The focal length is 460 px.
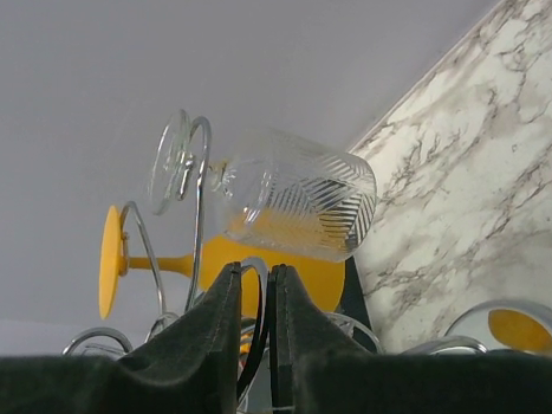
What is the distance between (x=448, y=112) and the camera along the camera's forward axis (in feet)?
1.791

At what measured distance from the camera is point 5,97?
569mm

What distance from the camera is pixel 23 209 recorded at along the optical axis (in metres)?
0.737

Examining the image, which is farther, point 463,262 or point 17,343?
point 17,343

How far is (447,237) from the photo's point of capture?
50.1 cm

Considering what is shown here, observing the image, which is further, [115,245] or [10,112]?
[10,112]

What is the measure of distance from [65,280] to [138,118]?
18.05 inches

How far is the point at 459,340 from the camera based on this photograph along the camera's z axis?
16.86 inches

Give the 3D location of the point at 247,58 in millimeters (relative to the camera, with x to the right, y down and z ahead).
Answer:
(-34, -179, 562)

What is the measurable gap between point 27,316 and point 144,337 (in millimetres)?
269

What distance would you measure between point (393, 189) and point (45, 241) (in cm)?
59.8

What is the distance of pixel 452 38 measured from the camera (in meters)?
0.563

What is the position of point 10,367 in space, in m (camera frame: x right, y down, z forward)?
(-0.020, 0.012, 0.034)

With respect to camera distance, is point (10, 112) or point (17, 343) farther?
point (17, 343)

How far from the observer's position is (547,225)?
1.346 ft

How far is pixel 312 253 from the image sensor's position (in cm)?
25.7

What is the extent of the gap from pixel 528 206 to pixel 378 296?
206 millimetres

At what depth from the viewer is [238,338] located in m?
0.104

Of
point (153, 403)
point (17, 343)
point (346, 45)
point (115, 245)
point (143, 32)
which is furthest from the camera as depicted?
point (17, 343)

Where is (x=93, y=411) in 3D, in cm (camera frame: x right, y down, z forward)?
(-1.5, 1.7, 3.8)

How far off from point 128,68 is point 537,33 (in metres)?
0.453

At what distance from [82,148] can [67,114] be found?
2.43 inches

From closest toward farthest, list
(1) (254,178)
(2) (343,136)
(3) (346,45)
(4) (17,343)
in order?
(1) (254,178)
(3) (346,45)
(2) (343,136)
(4) (17,343)
